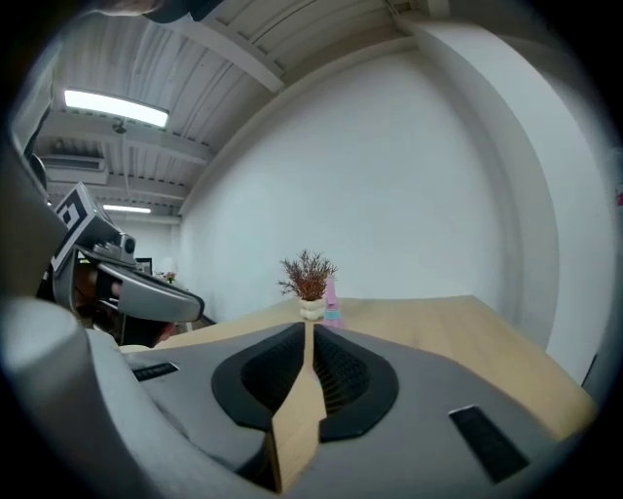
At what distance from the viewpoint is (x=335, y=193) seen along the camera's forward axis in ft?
3.11

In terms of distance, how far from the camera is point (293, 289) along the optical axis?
2.035 ft

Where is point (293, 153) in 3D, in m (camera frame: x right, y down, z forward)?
(-0.165, -0.832, 1.162)

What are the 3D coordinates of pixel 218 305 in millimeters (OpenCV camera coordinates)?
(-1532, 944, 2081)

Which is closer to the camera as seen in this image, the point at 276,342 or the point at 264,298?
the point at 276,342

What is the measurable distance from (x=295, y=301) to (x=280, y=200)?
847 millimetres

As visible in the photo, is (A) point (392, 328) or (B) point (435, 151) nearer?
(A) point (392, 328)

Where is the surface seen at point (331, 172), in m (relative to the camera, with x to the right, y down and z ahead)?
(0.135, -0.533, 0.962)

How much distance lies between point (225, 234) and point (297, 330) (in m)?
2.13

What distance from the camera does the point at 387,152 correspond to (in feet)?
2.47

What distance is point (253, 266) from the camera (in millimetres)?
1469

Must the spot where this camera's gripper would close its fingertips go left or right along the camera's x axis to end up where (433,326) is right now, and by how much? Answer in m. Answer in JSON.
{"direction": "right", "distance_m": 0.435}

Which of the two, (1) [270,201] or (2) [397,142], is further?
(1) [270,201]

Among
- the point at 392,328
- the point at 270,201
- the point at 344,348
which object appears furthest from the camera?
the point at 270,201

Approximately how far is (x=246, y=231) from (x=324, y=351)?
1650 millimetres

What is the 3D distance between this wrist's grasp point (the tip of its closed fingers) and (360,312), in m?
0.63

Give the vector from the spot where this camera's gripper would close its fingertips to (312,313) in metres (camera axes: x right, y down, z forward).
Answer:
(0.010, 0.217, 0.471)

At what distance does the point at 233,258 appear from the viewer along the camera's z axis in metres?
1.73

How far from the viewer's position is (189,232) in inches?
120.00

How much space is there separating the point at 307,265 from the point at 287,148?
3.820ft

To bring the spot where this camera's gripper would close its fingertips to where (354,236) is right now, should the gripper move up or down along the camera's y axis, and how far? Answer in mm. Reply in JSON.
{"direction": "up", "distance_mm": 123}

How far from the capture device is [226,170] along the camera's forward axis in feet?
6.19

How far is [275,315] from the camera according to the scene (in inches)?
27.41

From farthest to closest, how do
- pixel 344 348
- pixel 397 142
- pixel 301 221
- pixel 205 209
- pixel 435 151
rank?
pixel 205 209 > pixel 301 221 > pixel 397 142 > pixel 435 151 > pixel 344 348

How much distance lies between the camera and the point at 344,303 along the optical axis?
0.78 metres

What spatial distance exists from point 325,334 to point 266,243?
4.388ft

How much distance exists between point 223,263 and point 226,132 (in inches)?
88.38
